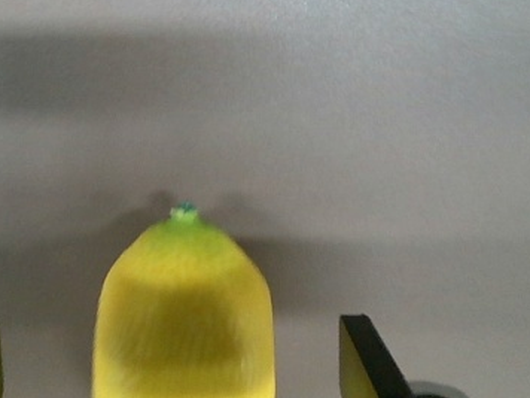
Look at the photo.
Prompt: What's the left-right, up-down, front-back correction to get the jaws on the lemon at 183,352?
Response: Right 0.4 cm, down 0.4 cm, back 0.9 cm.

